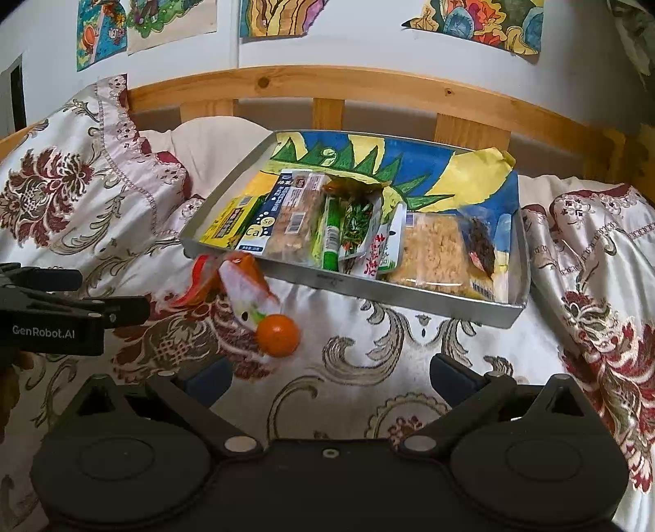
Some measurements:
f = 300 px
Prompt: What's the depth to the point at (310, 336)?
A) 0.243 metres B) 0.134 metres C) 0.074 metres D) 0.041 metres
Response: A) 0.243 metres

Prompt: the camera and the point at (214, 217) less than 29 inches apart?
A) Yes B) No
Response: A) Yes

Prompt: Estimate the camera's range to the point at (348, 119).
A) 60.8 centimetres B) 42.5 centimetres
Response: B) 42.5 centimetres

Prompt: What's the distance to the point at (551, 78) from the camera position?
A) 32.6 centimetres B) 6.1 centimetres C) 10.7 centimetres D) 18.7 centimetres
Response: A) 32.6 centimetres

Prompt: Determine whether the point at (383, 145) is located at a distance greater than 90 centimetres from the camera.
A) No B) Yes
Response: A) No

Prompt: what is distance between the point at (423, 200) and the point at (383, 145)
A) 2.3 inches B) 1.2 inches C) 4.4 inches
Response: C) 4.4 inches

